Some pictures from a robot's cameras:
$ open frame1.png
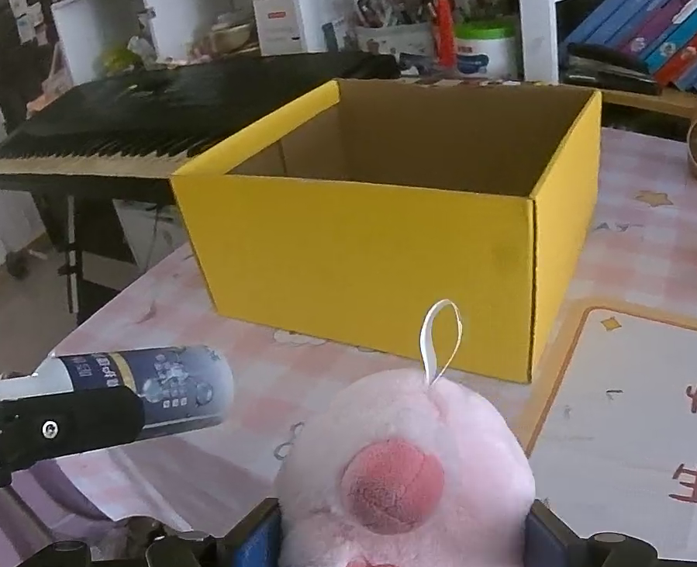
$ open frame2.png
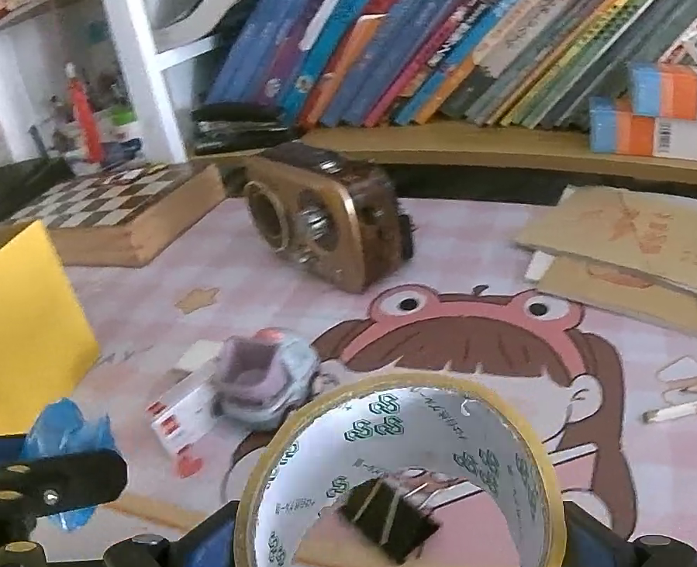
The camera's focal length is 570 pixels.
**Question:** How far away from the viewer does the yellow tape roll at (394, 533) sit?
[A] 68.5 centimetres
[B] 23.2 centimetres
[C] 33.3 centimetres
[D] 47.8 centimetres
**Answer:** [B] 23.2 centimetres

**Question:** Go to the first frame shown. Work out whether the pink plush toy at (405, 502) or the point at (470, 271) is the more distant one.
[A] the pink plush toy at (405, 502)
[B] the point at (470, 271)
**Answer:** [B] the point at (470, 271)

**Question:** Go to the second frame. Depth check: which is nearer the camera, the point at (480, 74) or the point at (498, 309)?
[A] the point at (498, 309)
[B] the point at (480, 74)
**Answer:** [A] the point at (498, 309)

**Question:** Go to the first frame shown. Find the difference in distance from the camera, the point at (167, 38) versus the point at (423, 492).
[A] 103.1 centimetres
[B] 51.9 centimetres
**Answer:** [A] 103.1 centimetres

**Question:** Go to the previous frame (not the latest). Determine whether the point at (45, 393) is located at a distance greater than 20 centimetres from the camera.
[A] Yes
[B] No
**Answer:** [B] No

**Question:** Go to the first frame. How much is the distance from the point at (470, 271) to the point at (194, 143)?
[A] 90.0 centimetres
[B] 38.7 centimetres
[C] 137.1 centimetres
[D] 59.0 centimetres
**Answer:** [D] 59.0 centimetres

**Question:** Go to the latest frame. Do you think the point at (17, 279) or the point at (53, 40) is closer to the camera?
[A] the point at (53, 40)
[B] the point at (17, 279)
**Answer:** [B] the point at (17, 279)

